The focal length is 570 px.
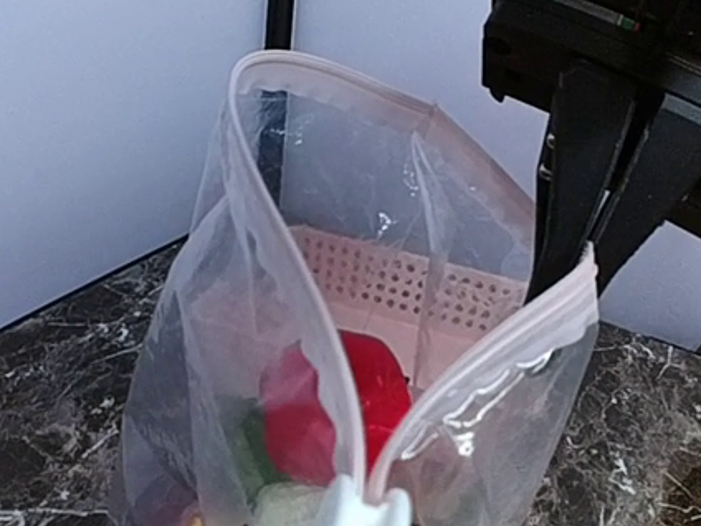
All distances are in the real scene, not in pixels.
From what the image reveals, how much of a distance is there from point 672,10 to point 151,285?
0.629m

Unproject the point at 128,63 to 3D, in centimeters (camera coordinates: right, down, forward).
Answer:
(-26.1, -23.6, 60.7)

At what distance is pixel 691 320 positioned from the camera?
2.277ft

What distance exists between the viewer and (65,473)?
38.2cm

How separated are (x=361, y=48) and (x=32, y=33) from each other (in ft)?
1.529

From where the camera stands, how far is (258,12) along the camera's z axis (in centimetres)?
78.8

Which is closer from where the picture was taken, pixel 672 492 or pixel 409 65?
pixel 672 492

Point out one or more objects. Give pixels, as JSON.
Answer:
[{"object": "still-gaping zipper", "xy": [475, 358]}]

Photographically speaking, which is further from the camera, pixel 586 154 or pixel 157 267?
pixel 157 267

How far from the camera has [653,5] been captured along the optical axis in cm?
9.8

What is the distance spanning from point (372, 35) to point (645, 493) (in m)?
0.672

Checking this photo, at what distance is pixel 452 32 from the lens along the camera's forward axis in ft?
2.355

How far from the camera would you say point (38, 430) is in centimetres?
41.3

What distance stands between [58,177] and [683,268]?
790 millimetres

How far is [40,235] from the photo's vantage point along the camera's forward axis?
1.860 ft

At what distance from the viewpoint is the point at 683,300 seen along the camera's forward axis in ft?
2.275

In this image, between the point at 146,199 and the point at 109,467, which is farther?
the point at 146,199

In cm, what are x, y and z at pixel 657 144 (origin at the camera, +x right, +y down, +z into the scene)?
(7.5, -2.8, 12.3)
